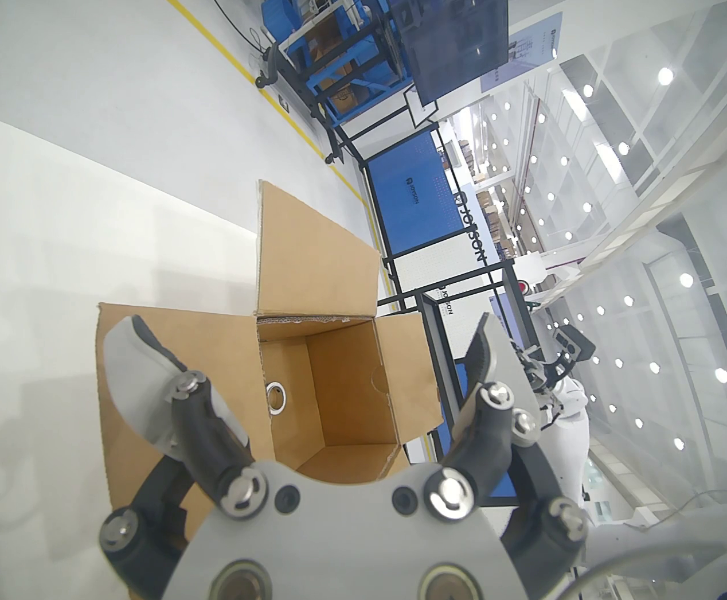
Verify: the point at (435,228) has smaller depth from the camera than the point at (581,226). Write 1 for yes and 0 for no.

1

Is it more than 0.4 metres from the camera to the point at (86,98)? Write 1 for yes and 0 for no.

1

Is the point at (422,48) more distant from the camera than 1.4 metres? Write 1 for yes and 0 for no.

1

